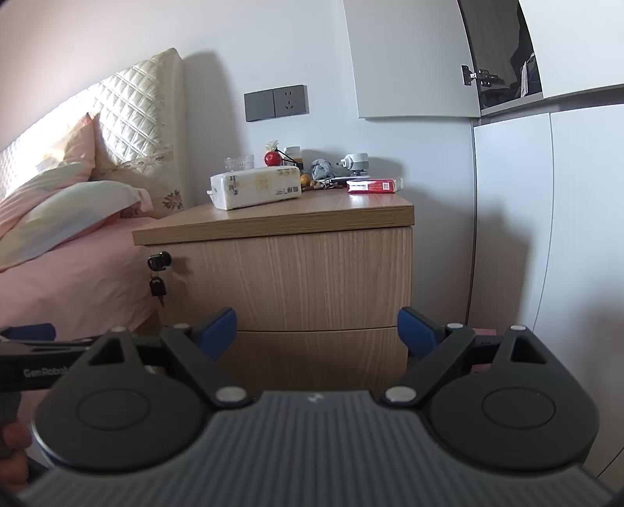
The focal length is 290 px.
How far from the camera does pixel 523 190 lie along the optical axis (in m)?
0.494

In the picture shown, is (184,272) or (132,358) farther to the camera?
(184,272)

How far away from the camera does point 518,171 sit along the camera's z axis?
1.644 feet

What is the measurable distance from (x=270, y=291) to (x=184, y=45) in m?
0.853

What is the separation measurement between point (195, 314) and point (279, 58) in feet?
2.327

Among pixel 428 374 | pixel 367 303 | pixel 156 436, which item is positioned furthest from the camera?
pixel 367 303

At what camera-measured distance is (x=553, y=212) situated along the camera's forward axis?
394 millimetres

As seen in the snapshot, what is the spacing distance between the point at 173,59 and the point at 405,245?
828mm

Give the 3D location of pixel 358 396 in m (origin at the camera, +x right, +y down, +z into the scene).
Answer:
(0.009, 0.033, 0.056)

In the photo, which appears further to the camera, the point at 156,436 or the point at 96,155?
the point at 96,155

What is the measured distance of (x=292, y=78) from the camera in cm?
72.2

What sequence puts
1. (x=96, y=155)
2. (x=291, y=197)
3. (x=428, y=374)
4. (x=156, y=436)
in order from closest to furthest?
(x=156, y=436), (x=428, y=374), (x=291, y=197), (x=96, y=155)

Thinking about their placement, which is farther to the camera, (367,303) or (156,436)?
(367,303)

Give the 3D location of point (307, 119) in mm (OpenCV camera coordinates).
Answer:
(-25, -341, 751)

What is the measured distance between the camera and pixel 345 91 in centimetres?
72.0

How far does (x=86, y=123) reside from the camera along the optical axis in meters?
0.635

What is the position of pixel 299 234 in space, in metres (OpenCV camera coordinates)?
(-0.021, -0.010, 0.362)

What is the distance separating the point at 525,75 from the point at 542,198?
31.2 cm

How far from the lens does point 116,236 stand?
1.648 feet

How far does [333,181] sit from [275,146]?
0.606ft

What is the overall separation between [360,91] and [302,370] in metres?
0.676

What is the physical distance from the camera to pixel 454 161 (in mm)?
739

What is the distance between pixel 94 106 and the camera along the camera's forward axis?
2.128ft
